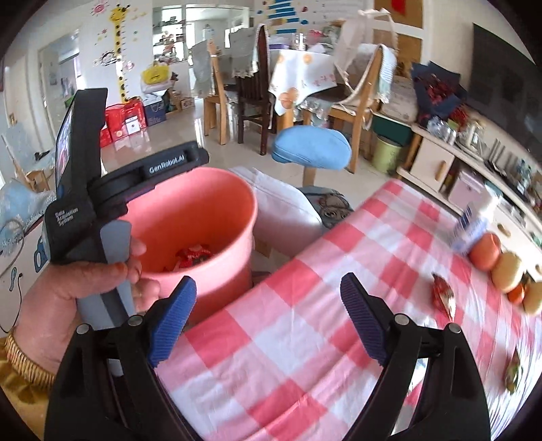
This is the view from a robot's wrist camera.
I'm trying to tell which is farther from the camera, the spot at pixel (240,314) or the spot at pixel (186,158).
the spot at pixel (240,314)
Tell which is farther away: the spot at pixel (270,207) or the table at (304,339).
the spot at pixel (270,207)
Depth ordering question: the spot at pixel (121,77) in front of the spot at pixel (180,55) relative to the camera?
yep
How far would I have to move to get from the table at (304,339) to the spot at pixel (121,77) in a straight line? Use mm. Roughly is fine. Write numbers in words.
three thousand three hundred fifty-two millimetres
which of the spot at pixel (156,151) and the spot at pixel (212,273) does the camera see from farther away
the spot at pixel (156,151)
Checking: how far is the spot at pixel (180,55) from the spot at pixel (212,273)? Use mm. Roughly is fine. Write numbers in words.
four thousand one hundred fifty-five millimetres
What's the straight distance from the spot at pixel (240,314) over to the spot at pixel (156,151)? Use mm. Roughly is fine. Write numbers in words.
one thousand nine hundred forty-eight millimetres
